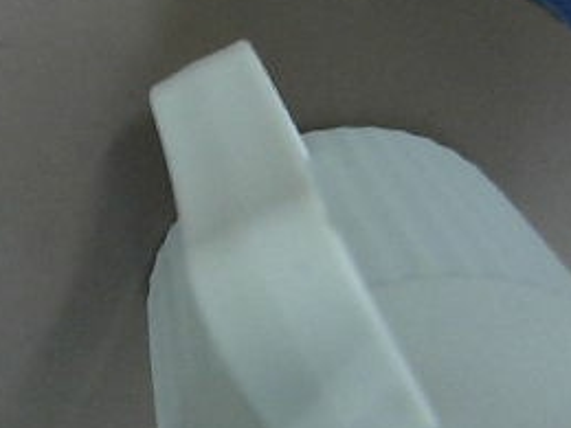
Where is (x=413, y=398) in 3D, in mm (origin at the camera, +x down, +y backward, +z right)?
(21, -120, 14)

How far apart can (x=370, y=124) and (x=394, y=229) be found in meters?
0.041

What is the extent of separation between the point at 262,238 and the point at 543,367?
0.040 m

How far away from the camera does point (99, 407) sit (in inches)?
8.62

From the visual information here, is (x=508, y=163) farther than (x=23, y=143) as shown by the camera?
Yes

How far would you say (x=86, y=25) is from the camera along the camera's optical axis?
17.5 centimetres

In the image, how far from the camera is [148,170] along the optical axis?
19.2 cm

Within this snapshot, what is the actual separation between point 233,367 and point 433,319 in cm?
3.2

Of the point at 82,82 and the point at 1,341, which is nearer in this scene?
the point at 82,82

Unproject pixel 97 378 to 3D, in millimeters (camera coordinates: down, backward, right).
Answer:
(35, -215, -40)

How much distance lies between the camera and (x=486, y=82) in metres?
0.197

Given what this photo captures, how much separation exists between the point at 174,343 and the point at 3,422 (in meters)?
0.064

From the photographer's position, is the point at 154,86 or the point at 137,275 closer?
the point at 154,86

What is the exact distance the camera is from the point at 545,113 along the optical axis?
203mm

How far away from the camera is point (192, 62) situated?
0.183 m

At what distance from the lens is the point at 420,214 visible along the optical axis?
6.61 inches

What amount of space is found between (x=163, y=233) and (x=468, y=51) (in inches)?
2.63

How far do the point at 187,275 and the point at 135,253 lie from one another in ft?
0.271

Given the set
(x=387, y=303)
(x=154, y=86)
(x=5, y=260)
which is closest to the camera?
(x=387, y=303)

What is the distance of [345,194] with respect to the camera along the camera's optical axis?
6.72 inches

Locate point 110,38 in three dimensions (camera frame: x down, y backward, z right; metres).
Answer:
(-0.031, -0.177, -0.031)

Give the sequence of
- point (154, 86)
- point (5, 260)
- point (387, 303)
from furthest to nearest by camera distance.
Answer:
point (5, 260), point (154, 86), point (387, 303)

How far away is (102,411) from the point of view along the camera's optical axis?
220mm
